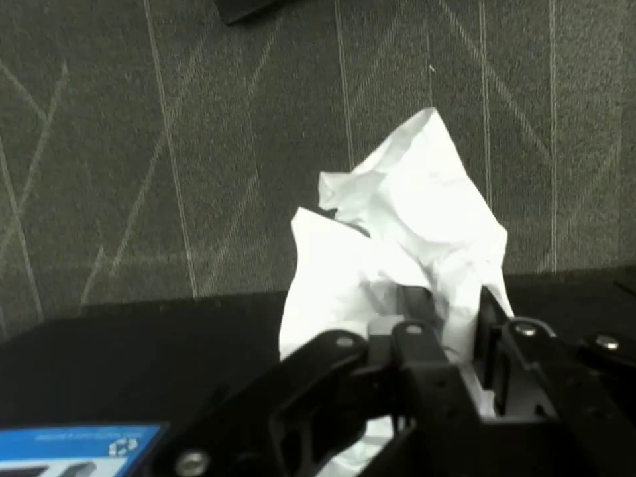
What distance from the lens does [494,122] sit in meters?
0.764

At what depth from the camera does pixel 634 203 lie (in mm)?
760

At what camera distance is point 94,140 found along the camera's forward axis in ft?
2.835

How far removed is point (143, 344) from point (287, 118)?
0.412m

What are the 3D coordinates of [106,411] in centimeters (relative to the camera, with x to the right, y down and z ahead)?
(-21.5, 17.8, 51.4)

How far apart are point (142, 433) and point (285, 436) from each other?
1.393 ft

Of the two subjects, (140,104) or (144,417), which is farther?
(140,104)

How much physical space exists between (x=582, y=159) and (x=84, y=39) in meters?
0.833

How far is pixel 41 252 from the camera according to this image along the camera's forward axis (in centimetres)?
93.1

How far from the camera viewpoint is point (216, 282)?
2.948 feet

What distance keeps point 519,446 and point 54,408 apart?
0.570 m

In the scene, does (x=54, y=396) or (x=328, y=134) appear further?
(x=328, y=134)

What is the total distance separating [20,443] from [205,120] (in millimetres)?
535

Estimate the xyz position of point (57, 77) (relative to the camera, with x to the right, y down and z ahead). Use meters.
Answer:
(-0.432, -0.269, 0.845)

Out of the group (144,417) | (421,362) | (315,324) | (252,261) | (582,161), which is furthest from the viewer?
(252,261)

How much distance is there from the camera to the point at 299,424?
10.1cm

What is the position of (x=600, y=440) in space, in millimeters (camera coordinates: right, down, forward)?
(46, 33, 76)

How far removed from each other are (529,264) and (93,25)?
82.0 cm

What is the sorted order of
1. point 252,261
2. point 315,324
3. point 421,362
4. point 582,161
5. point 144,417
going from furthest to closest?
point 252,261, point 582,161, point 144,417, point 315,324, point 421,362

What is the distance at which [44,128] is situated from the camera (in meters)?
0.870

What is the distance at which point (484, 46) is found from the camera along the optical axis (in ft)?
2.433

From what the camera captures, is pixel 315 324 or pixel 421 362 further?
pixel 315 324

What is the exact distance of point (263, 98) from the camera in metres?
0.808
